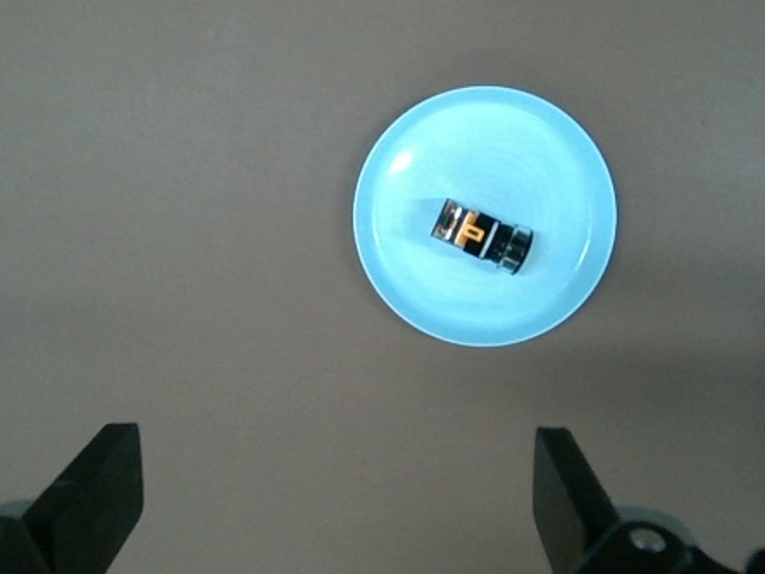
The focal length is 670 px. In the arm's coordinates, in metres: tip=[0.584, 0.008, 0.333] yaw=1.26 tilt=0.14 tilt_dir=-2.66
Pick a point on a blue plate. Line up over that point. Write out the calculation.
Blue plate: pixel (498, 150)
Where the gripper would land: (410, 297)
Error right in the picture: about 0.067 m
Error up in the picture: about 0.106 m
Picture right, in the arm's axes = (cos(yaw), sin(yaw)) = (cos(1.26), sin(1.26)) = (0.306, 0.952)
Picture up, in the arm's axes = (-sin(yaw), cos(yaw)) = (-0.952, 0.306)
Move = error right * picture right + error up * picture up = 0.067 * (0.306, 0.952) + 0.106 * (-0.952, 0.306) = (-0.080, 0.096) m
New position = tip + move = (0.584, 0.008) + (-0.080, 0.096) = (0.504, 0.104) m
Distance to move = sqrt((-0.080)^2 + 0.096^2) = 0.125 m
Already lined up (within 0.02 m)? 0.125 >= 0.02, so no
